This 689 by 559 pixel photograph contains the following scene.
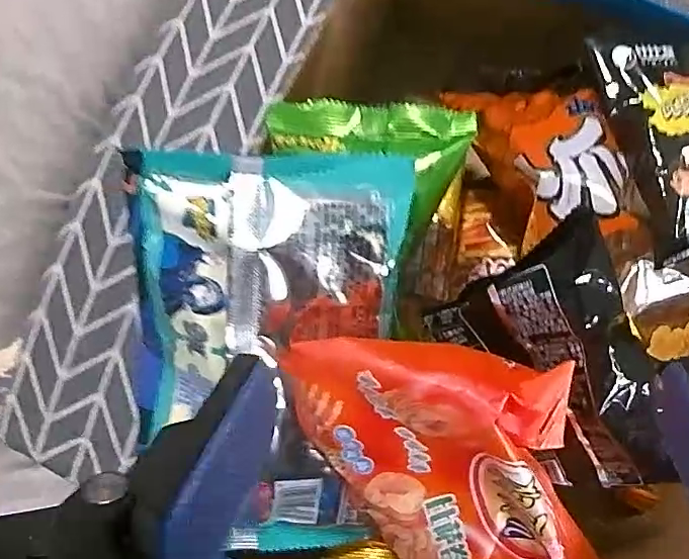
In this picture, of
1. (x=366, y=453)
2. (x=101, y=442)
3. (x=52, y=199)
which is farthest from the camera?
(x=52, y=199)

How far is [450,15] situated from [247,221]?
182 millimetres

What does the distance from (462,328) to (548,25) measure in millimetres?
163

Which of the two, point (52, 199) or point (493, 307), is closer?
point (493, 307)

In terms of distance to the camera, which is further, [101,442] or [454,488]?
[101,442]

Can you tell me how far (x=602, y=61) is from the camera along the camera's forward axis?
0.225m

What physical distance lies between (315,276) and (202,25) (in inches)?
11.53

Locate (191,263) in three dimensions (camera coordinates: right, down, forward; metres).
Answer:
(-0.052, -0.005, 0.207)

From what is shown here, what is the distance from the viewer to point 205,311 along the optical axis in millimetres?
212

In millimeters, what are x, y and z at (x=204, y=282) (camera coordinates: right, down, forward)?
(-48, 2, 208)

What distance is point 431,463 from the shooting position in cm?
20.8

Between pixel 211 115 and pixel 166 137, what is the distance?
3.6 centimetres

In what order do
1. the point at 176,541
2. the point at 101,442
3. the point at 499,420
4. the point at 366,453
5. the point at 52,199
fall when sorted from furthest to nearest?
1. the point at 52,199
2. the point at 101,442
3. the point at 366,453
4. the point at 499,420
5. the point at 176,541

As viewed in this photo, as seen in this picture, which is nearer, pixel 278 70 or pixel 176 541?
pixel 176 541

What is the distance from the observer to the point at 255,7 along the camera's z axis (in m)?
0.413

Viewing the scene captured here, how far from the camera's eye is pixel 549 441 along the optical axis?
19.7 centimetres

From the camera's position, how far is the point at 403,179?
0.677 ft

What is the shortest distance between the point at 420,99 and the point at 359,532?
0.759 ft

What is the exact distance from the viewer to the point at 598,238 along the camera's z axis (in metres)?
0.189

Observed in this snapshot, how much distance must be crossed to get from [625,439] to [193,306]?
0.158m

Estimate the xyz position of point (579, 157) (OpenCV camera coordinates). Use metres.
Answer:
(0.093, -0.048, 0.230)

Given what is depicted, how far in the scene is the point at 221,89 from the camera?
408 mm

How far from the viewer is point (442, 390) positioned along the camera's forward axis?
0.189 meters
